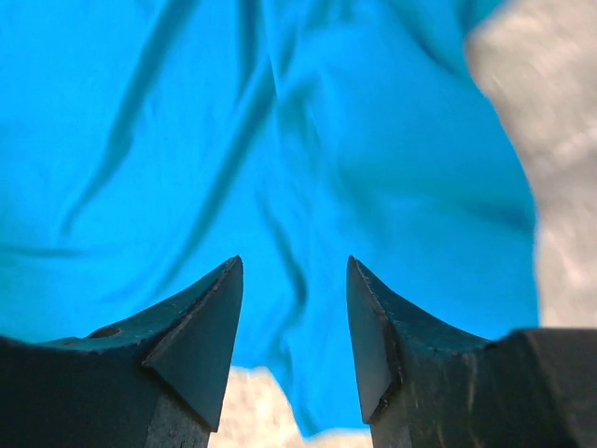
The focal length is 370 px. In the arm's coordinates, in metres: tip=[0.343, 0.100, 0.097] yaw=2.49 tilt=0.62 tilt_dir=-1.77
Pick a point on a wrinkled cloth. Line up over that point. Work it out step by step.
Wrinkled cloth: pixel (280, 140)
Spot straight below the gripper: (340, 210)
Gap right in the image ≈ -0.038 m
Gap up in the image ≈ 0.041 m
Image right, in the arm's axes = (cos(yaw), sin(yaw)) = (cos(2.49), sin(2.49)) = (-0.795, 0.606)
Image up, in the arm's axes = (-sin(yaw), cos(yaw)) = (-0.606, -0.795)
Move = gap right × image right + gap up × image up = -0.038 × (-0.795, 0.606) + 0.041 × (-0.606, -0.795) = (0.005, -0.056) m
Goal = tip + move = (0.343, 0.100) + (0.005, -0.056) = (0.348, 0.044) m
Distance to move = √(0.005² + (-0.056)²) = 0.056 m
Lined up already (within 0.02 m)? 0.056 ≥ 0.02, so no
